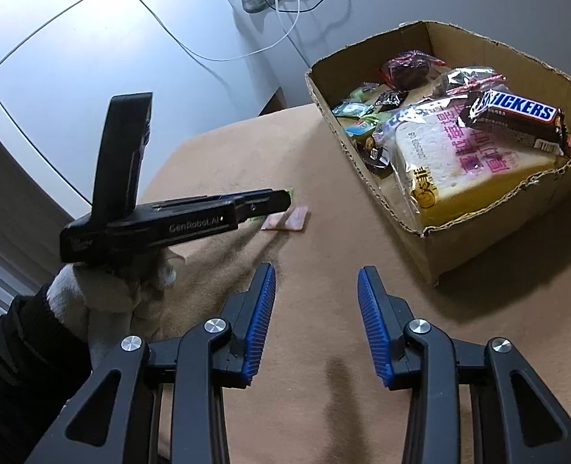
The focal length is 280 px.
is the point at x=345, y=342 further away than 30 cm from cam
No.
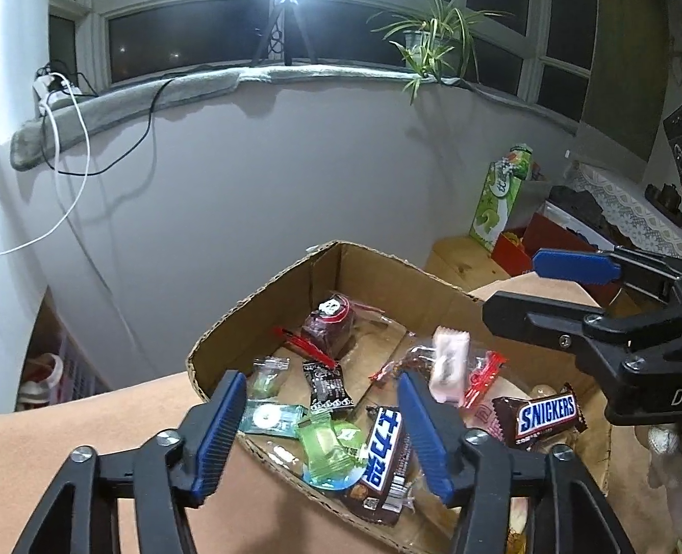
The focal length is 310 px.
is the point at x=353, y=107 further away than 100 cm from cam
No.
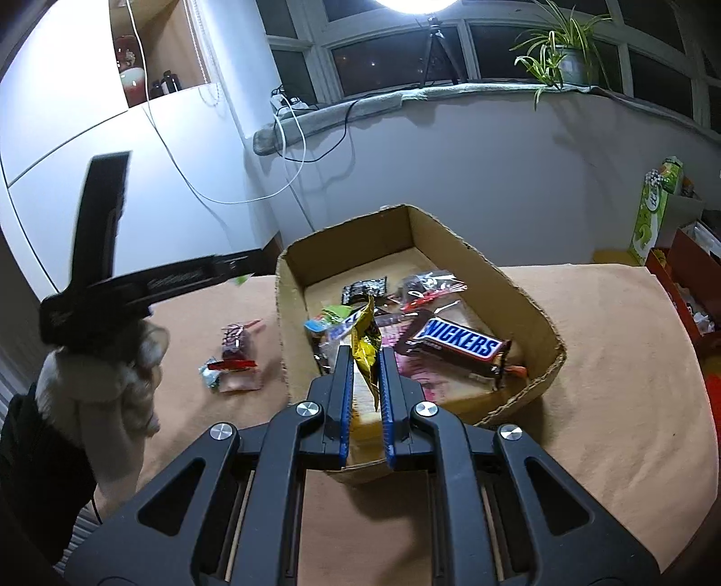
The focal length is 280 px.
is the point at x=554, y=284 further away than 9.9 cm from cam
Yes.
